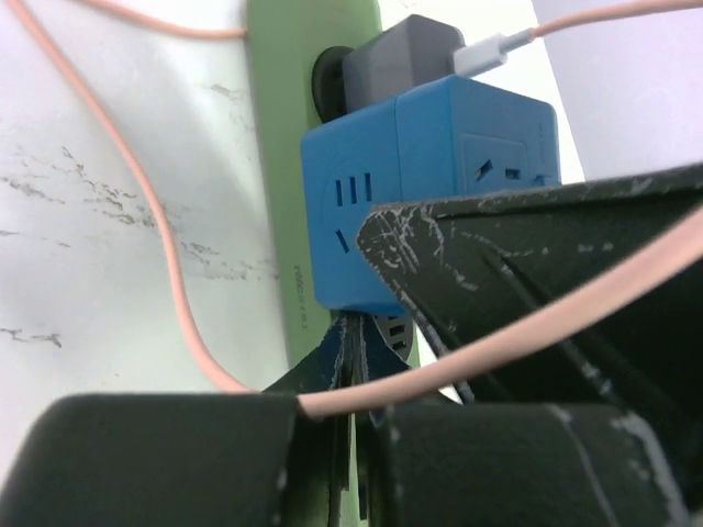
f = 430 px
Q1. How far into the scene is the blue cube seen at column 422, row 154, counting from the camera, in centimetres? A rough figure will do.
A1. approx. 10 cm

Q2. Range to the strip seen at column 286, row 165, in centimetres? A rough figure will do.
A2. approx. 16 cm

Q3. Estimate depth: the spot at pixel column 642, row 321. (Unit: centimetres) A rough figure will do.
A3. approx. 7 cm

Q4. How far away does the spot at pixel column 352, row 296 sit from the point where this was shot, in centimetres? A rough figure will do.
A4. approx. 13 cm

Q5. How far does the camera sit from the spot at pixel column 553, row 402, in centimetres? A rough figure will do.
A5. approx. 8 cm

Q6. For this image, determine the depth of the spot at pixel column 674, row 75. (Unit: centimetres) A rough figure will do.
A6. approx. 36 cm

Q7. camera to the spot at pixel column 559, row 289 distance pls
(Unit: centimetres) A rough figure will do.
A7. approx. 8 cm

